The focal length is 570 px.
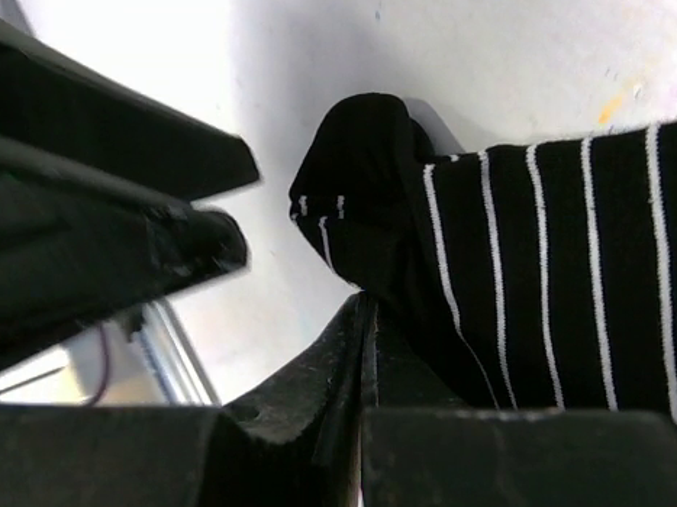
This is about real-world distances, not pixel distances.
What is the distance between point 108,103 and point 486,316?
0.355 ft

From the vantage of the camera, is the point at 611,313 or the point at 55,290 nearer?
the point at 611,313

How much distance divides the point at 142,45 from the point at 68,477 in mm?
287

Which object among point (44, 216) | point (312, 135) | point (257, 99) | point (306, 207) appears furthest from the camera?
point (257, 99)

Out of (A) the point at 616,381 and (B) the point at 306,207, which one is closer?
(A) the point at 616,381

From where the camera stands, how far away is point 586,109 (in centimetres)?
9.6

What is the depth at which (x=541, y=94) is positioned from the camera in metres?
0.103

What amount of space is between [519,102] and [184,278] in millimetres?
78

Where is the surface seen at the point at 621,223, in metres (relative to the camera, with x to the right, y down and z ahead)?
(0.046, -0.005, 0.089)

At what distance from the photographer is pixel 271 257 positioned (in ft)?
0.721

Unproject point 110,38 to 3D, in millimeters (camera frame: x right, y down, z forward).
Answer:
(-127, -121, 326)

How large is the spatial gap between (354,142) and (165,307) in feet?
0.843

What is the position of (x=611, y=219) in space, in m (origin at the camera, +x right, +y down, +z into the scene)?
(0.045, -0.006, 0.090)

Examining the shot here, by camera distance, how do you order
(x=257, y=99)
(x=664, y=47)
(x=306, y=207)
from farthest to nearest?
(x=257, y=99), (x=306, y=207), (x=664, y=47)

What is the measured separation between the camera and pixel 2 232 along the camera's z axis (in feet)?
0.373

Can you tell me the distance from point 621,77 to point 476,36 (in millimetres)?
33

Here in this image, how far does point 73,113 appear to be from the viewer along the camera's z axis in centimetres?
15.0

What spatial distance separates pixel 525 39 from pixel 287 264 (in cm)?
12.8

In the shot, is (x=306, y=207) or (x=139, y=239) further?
(x=306, y=207)

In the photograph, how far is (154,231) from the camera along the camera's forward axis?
11.8 centimetres

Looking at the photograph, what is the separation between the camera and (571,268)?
98 mm

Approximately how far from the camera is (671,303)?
0.277ft

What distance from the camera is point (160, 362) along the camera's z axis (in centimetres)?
39.5
